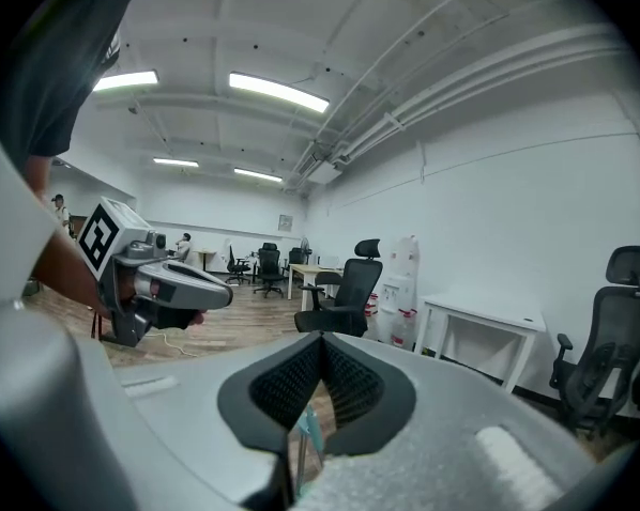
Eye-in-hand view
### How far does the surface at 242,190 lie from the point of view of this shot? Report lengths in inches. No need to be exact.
183 inches

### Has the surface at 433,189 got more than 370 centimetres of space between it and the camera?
no

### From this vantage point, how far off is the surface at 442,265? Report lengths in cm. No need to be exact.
142 centimetres

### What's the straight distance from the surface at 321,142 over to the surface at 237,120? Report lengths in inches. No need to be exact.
67 inches

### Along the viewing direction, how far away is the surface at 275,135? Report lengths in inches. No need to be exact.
111 inches

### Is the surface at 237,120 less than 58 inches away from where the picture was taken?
no

